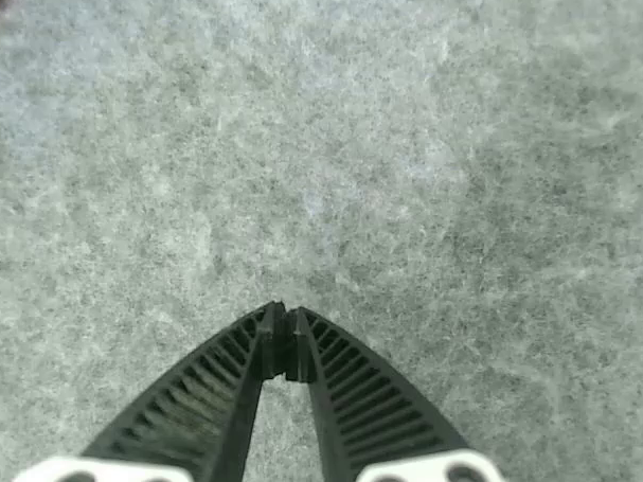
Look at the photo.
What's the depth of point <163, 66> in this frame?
approx. 15.0 centimeters
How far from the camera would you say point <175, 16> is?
approx. 15.3 centimeters
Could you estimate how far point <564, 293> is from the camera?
approx. 14.0 centimeters
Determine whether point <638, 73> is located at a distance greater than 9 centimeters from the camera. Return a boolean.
true
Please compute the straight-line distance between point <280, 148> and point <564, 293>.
approx. 9.5 centimeters
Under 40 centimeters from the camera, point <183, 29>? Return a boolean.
true
